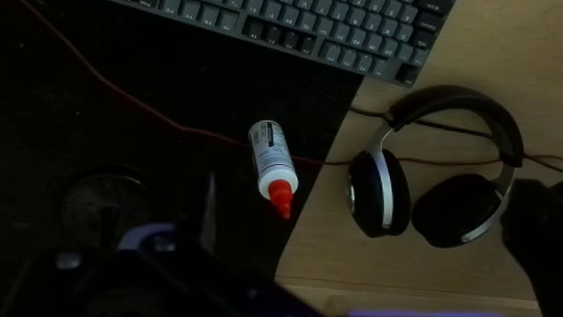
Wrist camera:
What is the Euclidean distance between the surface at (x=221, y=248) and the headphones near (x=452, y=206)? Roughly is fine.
31 cm
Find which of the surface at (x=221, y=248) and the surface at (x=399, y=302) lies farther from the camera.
the surface at (x=399, y=302)
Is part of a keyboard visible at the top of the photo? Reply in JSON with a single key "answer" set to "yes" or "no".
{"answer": "yes"}
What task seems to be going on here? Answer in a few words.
Reaching for a bottle on a desk
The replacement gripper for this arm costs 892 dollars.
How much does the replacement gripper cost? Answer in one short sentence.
The replacement gripper costs 892 dollars.
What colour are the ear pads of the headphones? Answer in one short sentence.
The ear pads are black.
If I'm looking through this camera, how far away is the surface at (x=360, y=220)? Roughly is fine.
66 cm
